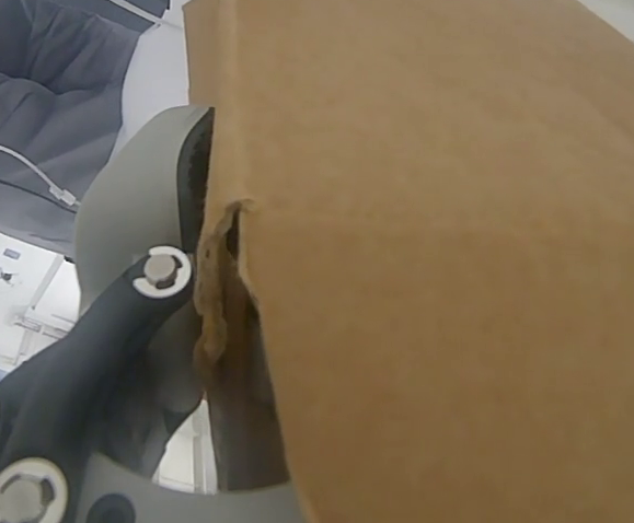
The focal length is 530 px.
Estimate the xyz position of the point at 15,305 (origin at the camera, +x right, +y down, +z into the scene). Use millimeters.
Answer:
(-2721, 446, 4547)

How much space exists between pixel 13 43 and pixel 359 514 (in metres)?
0.87

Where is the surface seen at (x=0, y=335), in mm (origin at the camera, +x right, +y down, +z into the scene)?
(-2827, 708, 4505)

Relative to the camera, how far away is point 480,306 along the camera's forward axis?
67 millimetres

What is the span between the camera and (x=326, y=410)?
0.200 feet

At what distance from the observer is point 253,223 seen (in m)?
0.07

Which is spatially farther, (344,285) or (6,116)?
(6,116)

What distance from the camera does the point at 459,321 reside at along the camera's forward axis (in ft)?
0.22

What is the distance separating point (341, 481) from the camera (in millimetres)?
59

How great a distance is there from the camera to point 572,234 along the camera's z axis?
74 millimetres

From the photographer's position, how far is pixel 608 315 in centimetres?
7.0

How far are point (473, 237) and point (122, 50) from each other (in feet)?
2.90

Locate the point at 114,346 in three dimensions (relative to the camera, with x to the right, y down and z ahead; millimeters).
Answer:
(-29, 12, 75)

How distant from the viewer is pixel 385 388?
62 millimetres

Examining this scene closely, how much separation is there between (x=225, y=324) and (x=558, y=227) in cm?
4.9

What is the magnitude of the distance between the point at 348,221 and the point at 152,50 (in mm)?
348

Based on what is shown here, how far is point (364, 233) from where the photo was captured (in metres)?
0.07

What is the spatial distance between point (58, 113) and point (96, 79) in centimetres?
10.6

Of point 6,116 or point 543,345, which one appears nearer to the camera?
point 543,345

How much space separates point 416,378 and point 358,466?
0.01 m

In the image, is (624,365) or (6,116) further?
(6,116)
